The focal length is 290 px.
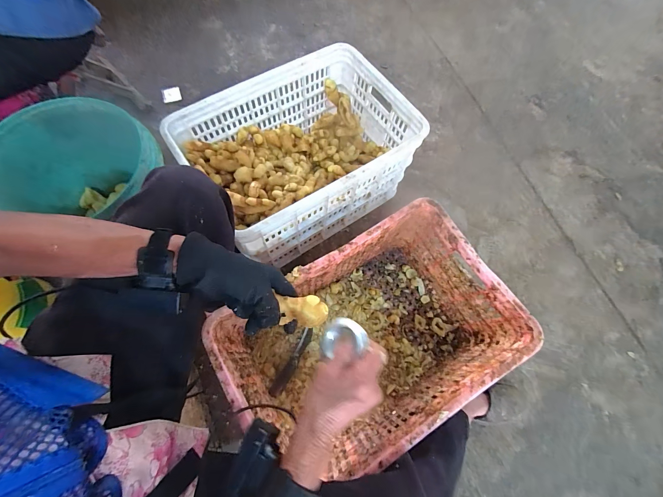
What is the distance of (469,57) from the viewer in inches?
44.86

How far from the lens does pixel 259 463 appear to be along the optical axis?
29.3 cm

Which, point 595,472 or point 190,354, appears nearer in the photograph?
point 190,354

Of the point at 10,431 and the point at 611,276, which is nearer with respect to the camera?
the point at 10,431

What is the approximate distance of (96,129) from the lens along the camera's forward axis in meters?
0.64

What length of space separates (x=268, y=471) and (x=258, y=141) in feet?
2.33

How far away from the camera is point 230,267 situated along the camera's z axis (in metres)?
0.35

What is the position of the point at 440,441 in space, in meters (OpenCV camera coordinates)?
(0.188, 0.333, 0.502)

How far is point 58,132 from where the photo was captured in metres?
0.61

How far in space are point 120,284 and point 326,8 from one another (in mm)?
1386

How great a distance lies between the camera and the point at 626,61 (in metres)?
1.15

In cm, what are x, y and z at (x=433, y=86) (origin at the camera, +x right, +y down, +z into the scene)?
(37.4, -59.1, 106.2)

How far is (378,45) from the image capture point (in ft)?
3.64

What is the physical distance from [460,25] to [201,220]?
4.621 ft

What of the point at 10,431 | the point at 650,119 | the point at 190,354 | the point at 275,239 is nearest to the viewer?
the point at 10,431

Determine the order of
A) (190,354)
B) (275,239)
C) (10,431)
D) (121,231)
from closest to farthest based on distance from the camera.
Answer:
(10,431) → (121,231) → (190,354) → (275,239)

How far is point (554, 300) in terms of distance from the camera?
82.4 cm

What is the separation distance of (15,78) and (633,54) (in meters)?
2.00

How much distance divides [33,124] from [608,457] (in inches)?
58.01

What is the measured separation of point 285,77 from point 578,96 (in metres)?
1.13

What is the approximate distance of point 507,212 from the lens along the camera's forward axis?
91.7 cm

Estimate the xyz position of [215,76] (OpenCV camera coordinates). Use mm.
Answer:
(-422, -626, 1056)

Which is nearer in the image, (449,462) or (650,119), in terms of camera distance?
(449,462)
